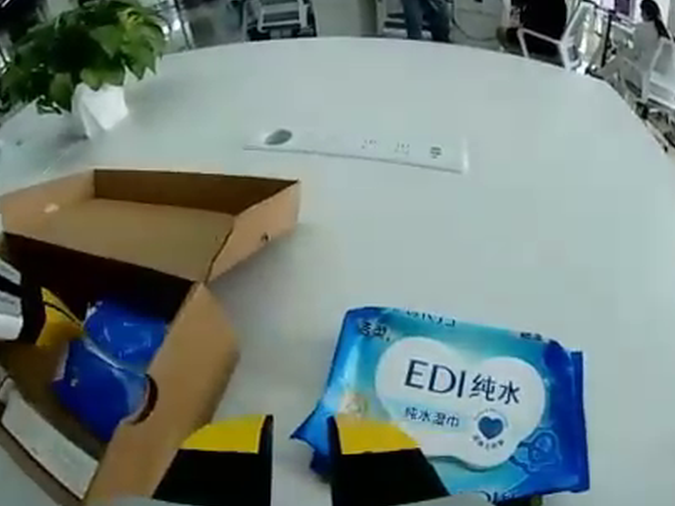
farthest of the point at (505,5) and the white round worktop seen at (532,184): The point at (505,5)
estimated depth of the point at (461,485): 15.2 centimetres
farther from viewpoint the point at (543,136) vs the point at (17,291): The point at (543,136)
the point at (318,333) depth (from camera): 26.3 centimetres
